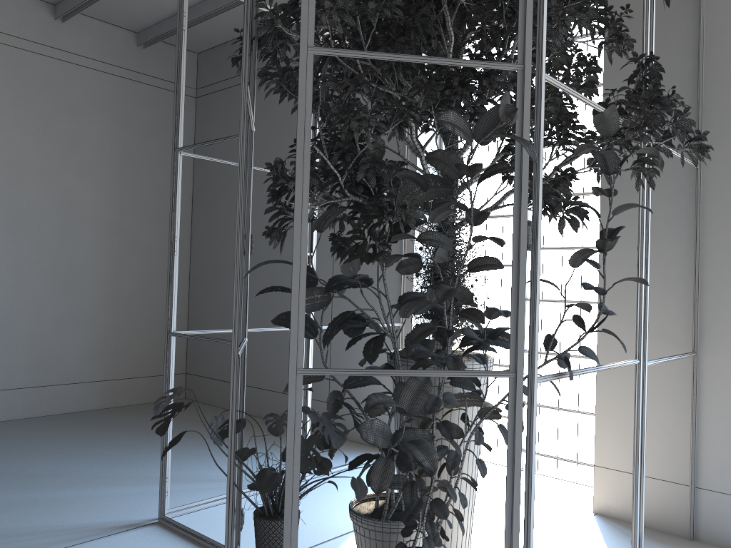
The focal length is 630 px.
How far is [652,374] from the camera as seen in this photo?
3996mm

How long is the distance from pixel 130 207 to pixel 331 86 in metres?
5.10

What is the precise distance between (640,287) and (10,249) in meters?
5.92

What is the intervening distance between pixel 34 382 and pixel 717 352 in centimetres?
622

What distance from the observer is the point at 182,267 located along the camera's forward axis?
7.83 metres

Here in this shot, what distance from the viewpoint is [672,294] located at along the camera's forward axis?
12.9 ft

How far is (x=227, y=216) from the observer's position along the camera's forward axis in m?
7.42

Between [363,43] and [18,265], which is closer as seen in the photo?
[363,43]

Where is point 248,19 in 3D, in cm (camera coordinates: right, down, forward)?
(-47, -102, 253)

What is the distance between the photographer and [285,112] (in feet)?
22.3

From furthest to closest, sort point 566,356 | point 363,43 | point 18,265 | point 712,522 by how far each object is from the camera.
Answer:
point 18,265 → point 712,522 → point 363,43 → point 566,356

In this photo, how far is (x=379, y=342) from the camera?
2.99m

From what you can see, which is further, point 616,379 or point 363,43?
point 616,379

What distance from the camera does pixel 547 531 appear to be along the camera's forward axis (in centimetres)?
386

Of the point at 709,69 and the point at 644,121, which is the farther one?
the point at 709,69

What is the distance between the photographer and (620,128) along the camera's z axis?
2.93 m

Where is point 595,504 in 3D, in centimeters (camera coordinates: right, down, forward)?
(153, 154, 421)

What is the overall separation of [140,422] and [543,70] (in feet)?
18.4

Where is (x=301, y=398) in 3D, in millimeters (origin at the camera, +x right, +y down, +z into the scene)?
(-216, 421, 2137)

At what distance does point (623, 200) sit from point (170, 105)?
560cm

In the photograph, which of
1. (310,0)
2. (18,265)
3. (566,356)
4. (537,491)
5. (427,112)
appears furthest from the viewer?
(18,265)

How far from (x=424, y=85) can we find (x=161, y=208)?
550cm

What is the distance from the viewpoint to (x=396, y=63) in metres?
2.81
